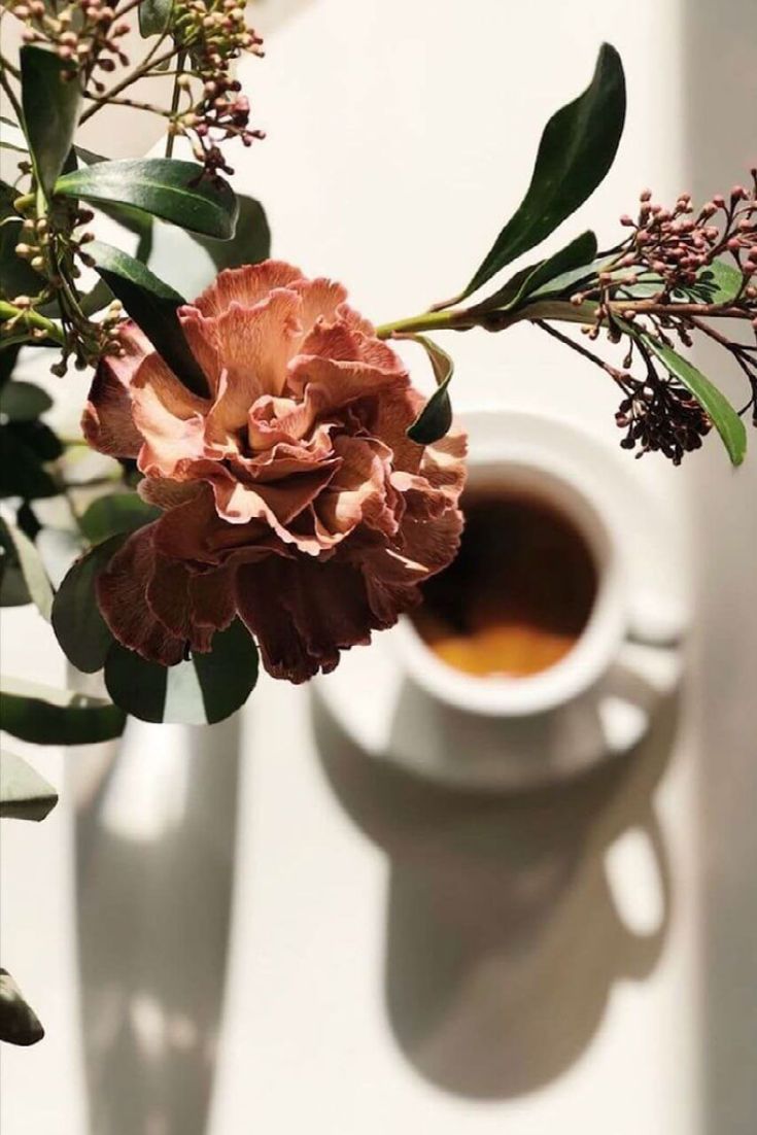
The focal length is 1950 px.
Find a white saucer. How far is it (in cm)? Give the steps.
Position in the image: (572, 723)
Edge pixels: (422, 775), (654, 499)
Apparent span = √((654 − 422)² + (775 − 499)²) = 361 px
Real span ≈ 11.6 cm
Distance from the camera = focal length × real span ÷ apparent span = 1950 × 11.6 ÷ 361 = 62.7 cm
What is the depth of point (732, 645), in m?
0.628
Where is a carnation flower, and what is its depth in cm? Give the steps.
Position in the image: (274, 479)
Edge pixels: (267, 262), (280, 677)
Apparent span = √((280 − 267)² + (677 − 262)²) = 415 px
Real span ≈ 8.9 cm
Distance from the camera = focal length × real span ÷ apparent span = 1950 × 8.9 ÷ 415 = 41.8 cm
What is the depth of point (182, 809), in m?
0.631
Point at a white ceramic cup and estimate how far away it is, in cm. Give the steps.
Position in the image: (600, 615)
Edge pixels: (499, 715), (578, 466)
Apparent span = √((578 − 499)² + (715 − 466)²) = 261 px
Real span ≈ 8.1 cm
Distance from the camera = focal length × real span ÷ apparent span = 1950 × 8.1 ÷ 261 = 60.5 cm
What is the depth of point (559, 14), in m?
0.647
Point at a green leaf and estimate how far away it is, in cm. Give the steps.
Position in the image: (565, 166)
Edge pixels: (445, 304), (622, 66)
Apparent span = √((622 − 445)² + (304 − 66)²) = 297 px
Real span ≈ 6.4 cm
Distance from the camera = focal length × real span ÷ apparent span = 1950 × 6.4 ÷ 297 = 42.0 cm
